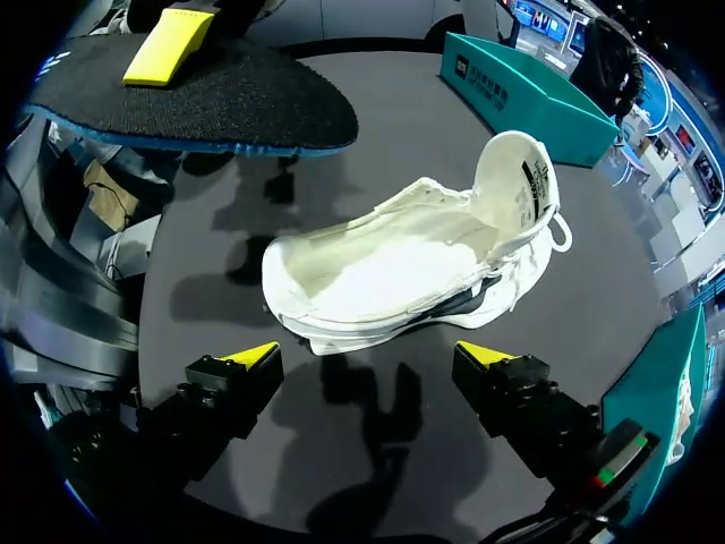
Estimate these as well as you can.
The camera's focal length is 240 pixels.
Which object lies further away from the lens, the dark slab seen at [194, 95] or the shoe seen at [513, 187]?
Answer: That's the shoe.
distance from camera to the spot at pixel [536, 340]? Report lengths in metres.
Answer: Roughly 0.211 metres from the viewpoint.
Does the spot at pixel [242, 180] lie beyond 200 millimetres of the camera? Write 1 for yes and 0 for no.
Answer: 1
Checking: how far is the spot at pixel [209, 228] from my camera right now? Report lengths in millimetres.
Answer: It's about 274 millimetres away.
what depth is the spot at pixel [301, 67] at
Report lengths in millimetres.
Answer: Roughly 91 millimetres from the viewpoint.
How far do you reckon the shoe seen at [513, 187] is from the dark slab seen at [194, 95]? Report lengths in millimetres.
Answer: Close to 171 millimetres.
